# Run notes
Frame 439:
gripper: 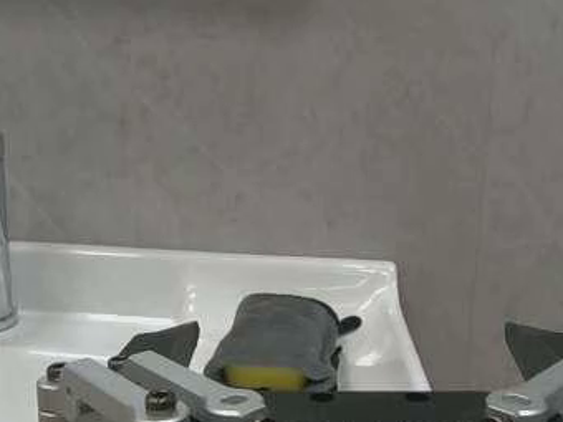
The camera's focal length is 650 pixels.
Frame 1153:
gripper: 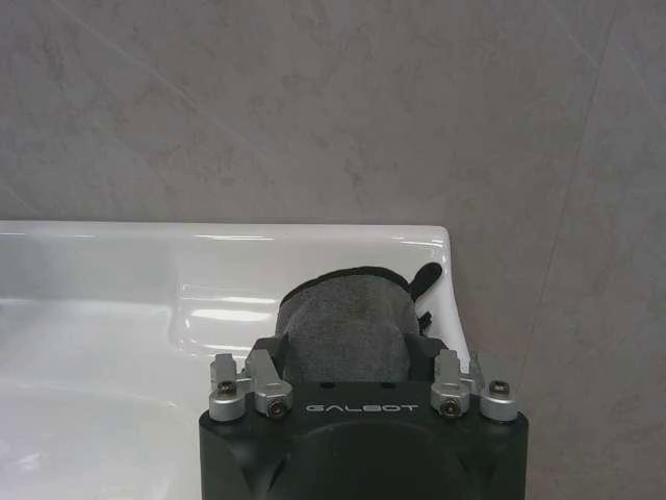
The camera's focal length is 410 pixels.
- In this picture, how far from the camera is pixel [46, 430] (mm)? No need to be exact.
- 274 mm
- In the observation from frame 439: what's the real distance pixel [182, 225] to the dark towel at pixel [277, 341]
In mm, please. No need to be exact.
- 223 mm
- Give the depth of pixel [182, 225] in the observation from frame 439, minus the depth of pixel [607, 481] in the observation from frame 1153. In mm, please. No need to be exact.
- 258 mm
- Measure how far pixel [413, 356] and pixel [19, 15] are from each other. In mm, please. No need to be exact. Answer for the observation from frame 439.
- 517 mm
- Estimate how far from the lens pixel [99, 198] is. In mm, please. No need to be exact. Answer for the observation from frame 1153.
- 345 mm
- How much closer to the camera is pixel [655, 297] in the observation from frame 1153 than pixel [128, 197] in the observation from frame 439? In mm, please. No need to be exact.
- 365 mm
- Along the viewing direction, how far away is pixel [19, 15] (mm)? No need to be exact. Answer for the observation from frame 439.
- 673 mm
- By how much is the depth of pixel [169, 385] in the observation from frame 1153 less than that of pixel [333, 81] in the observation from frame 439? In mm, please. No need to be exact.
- 380 mm
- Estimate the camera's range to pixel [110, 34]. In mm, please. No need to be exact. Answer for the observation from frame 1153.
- 282 mm
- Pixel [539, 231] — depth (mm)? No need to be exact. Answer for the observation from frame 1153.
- 319 mm
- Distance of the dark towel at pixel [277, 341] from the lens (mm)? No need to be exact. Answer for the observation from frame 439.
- 525 mm
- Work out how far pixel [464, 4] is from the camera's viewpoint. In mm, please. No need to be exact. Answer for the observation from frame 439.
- 642 mm
